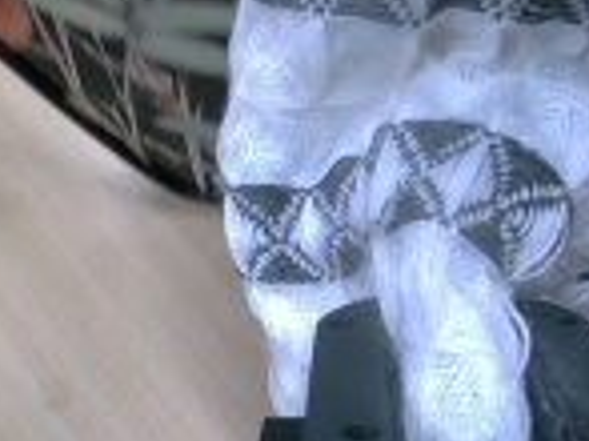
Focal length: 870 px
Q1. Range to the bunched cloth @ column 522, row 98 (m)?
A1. Approx. 0.099 meters

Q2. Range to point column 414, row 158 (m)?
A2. Approx. 0.099 meters

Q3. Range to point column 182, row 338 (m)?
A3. Approx. 0.170 meters

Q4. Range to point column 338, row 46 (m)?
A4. Approx. 0.105 meters

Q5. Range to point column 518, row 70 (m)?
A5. Approx. 0.100 meters

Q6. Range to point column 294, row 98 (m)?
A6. Approx. 0.112 meters

